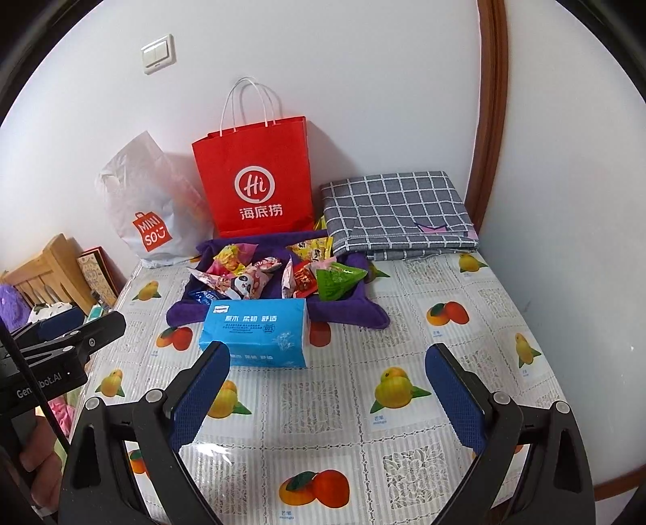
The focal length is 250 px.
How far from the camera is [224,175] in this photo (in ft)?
1.462

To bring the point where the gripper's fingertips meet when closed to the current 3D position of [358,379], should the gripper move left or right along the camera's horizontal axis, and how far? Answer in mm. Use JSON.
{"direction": "right", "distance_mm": 42}

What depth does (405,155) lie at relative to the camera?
1.833ft

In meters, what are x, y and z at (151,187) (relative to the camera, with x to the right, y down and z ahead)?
(-0.359, -0.179, 0.390)

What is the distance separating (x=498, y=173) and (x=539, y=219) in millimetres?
184

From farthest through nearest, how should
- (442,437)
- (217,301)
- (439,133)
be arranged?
(439,133) → (217,301) → (442,437)

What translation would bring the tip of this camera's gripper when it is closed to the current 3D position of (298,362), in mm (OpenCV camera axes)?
(-42, 86, 203)

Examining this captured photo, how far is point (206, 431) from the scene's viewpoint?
0.862 feet

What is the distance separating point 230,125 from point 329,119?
22.8 centimetres

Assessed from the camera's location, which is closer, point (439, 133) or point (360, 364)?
point (360, 364)

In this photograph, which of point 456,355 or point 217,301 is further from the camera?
point 217,301

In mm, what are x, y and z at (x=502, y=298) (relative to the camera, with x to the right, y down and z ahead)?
(342, 46, 402)

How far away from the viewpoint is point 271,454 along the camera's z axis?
246 millimetres

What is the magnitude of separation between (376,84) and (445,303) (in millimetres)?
491

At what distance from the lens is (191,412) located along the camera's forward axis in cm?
7.0

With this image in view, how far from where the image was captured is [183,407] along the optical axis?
6.6cm

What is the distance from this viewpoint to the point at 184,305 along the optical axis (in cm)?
39.0

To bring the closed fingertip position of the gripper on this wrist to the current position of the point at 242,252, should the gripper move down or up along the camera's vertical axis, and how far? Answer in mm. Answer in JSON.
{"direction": "up", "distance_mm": 82}

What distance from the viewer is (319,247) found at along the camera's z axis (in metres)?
0.484

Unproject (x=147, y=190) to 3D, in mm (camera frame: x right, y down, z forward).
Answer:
(-369, -173, 389)

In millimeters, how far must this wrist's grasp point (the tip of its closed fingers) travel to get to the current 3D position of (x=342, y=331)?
263

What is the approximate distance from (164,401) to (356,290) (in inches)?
14.14

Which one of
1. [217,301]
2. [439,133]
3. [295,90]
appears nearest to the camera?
[217,301]

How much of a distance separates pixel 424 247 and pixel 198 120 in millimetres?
589

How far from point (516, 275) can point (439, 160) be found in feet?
1.209

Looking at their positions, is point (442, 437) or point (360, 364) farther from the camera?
point (360, 364)

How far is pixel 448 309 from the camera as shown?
402 millimetres
